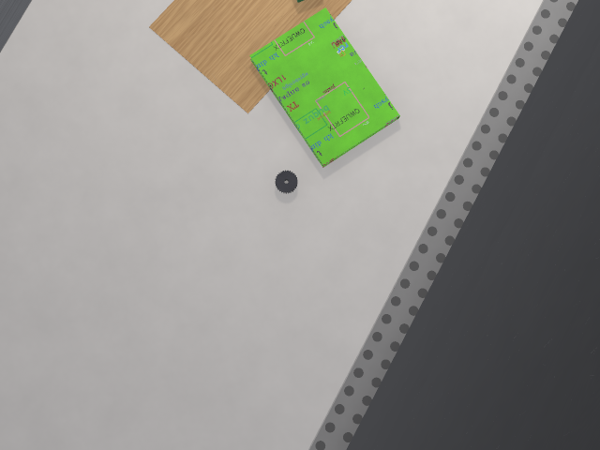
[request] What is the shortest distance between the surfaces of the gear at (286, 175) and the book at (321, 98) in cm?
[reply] 4cm
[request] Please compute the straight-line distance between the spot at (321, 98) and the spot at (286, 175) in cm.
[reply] 13cm
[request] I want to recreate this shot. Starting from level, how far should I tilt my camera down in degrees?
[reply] 84°
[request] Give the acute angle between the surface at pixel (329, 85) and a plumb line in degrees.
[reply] 90°
